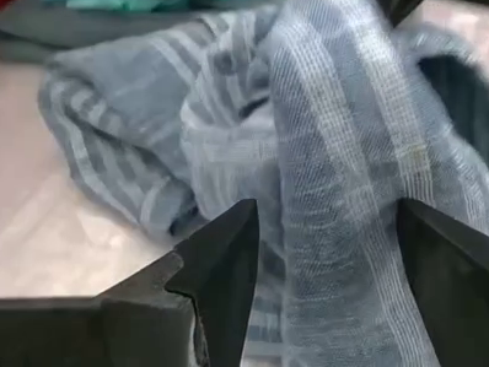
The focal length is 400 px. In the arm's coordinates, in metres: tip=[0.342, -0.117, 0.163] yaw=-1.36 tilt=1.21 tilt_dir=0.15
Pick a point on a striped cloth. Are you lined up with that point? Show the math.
Striped cloth: at (349, 171)
Where the gripper would land if lowered vertically: (327, 220)
Offset right in the picture: about 0.005 m
Offset up in the picture: about 0.009 m
Picture right, in the arm's axes = (cos(yaw), sin(yaw)) = (cos(-1.36), sin(-1.36)) = (0.209, -0.978)
Picture up, in the arm's axes = (-sin(yaw), cos(yaw)) = (0.978, 0.209)
Move = offset right * picture right + offset up * picture up = 0.005 * (0.209, -0.978) + 0.009 * (0.978, 0.209) = (0.010, -0.003) m
Target = tip + move = (0.342, -0.117) + (0.010, -0.003) = (0.352, -0.120) m
Distance to move = sqrt(0.010^2 + (-0.003)^2) = 0.010 m
Lined up (within 0.02 m)? 0.010 < 0.02, so yes
